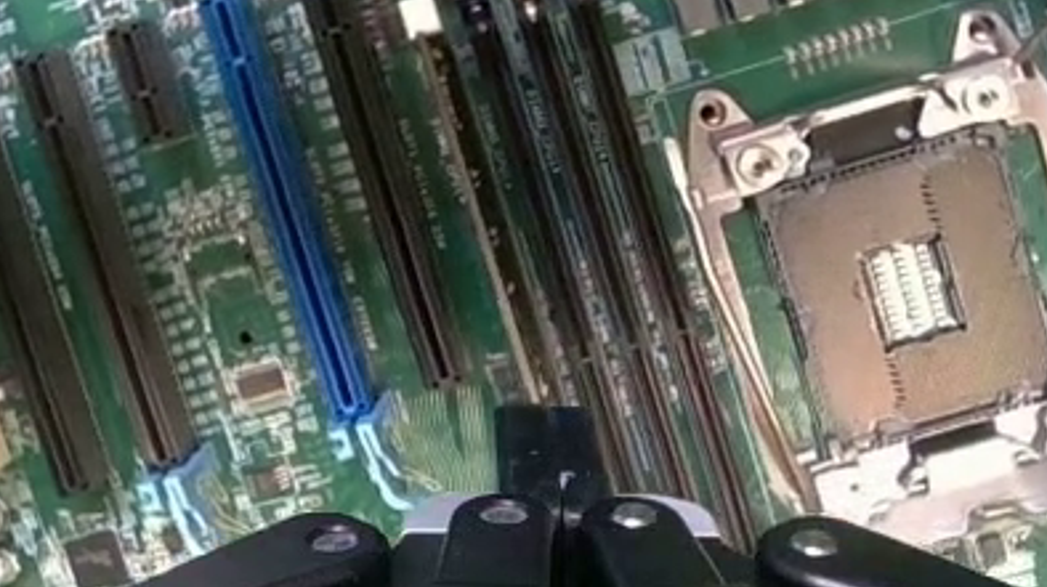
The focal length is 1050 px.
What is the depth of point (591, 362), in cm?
21.4
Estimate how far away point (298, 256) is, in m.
0.210
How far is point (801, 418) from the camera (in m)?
0.215
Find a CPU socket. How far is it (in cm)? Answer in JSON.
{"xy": [910, 280], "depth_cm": 21.3}
